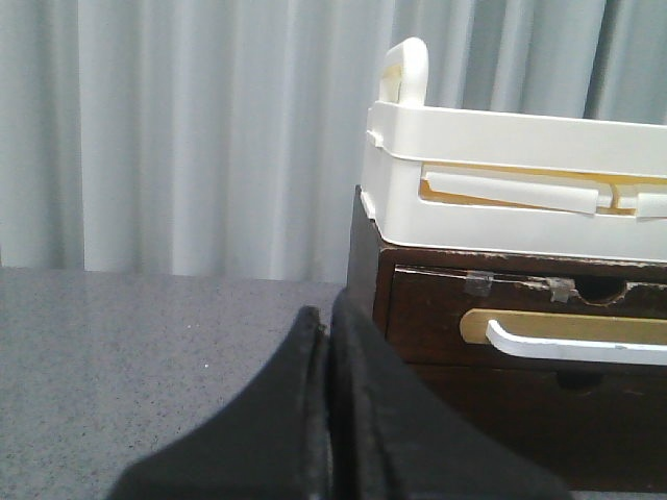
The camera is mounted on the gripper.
Relative to the camera, the spot at pixel 406,139 sits at a depth of 37.1 cm.
The distance between the lens and the spot at pixel 25,427 is 47.3 cm.
Looking at the spot at pixel 145,179 and the spot at pixel 203,388, the one further back is the spot at pixel 145,179.
Between the spot at pixel 242,96 and the spot at pixel 618,483, the greater distance from the camera belongs to the spot at pixel 242,96.
The scene depth at the spot at pixel 556,256 is 38.8 cm.
